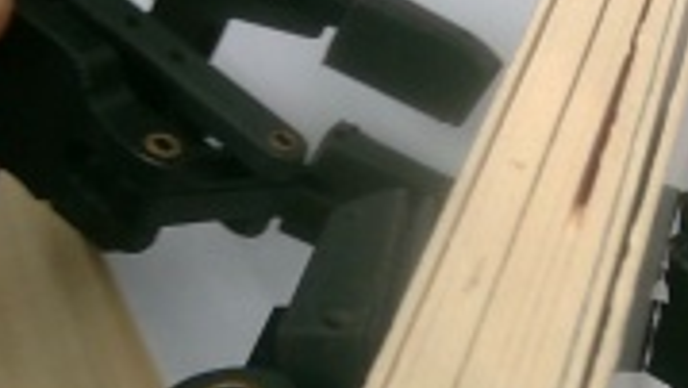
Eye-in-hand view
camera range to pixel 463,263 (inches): 3.1
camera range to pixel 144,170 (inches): 5.4
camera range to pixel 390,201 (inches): 3.9
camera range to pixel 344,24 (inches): 8.1
